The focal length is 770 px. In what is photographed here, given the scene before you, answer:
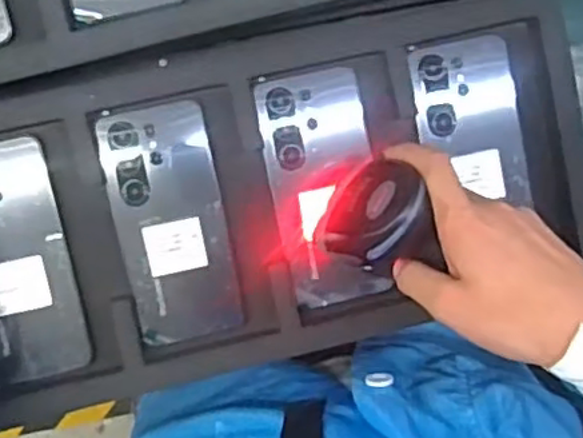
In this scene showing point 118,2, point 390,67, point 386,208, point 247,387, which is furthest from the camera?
point 247,387

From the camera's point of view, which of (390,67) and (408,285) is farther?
(390,67)

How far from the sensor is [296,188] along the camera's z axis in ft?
1.852

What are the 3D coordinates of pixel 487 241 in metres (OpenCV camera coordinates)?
(0.110, 0.012, 0.439)

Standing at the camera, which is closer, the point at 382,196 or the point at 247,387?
the point at 382,196

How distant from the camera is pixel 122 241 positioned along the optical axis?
0.549 metres

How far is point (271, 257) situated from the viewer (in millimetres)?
561

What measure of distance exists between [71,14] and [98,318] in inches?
8.31

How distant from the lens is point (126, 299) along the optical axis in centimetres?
55.1

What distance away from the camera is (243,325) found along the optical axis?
0.562 m

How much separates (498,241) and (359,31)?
0.198 meters

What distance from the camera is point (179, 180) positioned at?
0.552 metres

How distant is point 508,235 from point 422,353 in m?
0.223

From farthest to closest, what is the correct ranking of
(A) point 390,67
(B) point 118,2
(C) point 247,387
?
(C) point 247,387, (A) point 390,67, (B) point 118,2

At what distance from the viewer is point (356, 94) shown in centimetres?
56.1

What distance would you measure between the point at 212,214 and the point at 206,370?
0.370ft

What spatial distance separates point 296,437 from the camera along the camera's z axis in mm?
511

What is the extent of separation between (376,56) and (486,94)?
8.8cm

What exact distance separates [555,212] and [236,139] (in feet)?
0.811

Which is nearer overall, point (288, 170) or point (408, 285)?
point (408, 285)

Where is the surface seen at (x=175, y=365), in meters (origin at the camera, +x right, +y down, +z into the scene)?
(-0.083, 0.105, 0.553)

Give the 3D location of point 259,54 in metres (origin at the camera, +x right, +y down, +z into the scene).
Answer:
(-0.023, -0.117, 0.549)

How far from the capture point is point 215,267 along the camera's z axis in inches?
22.11
